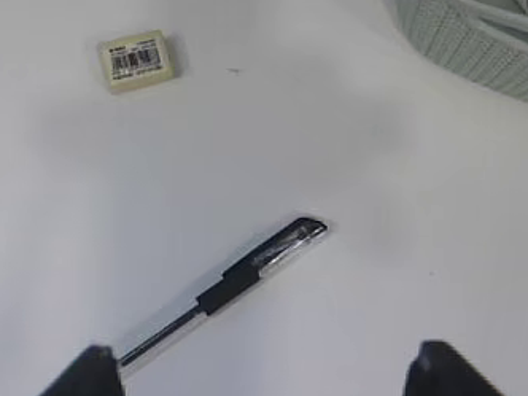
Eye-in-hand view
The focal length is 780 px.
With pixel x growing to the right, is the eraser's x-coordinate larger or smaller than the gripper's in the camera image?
smaller
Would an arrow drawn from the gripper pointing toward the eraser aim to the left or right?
left
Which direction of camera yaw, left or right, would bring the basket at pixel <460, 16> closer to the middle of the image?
right
